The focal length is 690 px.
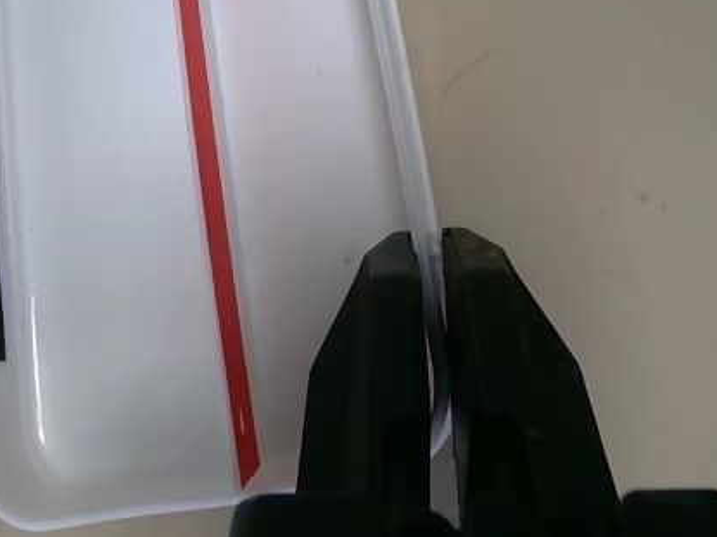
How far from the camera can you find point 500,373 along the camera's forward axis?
0.268 ft

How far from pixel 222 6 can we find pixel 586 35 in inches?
2.94

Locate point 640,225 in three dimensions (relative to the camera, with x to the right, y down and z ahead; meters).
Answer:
(0.051, -0.008, 0.122)

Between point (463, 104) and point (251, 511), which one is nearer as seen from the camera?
point (251, 511)

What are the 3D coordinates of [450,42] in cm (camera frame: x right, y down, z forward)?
(1.9, -4.6, 13.5)

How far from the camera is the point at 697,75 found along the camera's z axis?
0.409 ft

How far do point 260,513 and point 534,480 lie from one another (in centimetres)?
2.7

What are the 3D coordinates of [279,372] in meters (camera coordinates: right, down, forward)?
(-0.014, 0.019, 0.125)

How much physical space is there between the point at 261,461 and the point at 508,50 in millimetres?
91

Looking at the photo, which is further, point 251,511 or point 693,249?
point 693,249

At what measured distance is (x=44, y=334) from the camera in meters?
0.136

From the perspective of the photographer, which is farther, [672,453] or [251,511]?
[672,453]

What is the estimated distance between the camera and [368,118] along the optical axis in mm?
129

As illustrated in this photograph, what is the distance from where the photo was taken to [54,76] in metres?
0.142

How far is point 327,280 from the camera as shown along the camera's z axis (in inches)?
4.96

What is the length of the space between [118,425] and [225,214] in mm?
44

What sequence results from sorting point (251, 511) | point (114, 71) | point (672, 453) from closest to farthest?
point (251, 511), point (672, 453), point (114, 71)

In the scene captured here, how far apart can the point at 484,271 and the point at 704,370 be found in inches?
1.90

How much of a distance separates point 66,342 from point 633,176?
0.113 m

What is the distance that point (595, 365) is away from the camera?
120 millimetres

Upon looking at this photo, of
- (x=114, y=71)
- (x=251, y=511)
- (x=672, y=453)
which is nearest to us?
(x=251, y=511)

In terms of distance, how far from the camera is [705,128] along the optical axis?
12.3 cm

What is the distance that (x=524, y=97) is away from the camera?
0.428ft
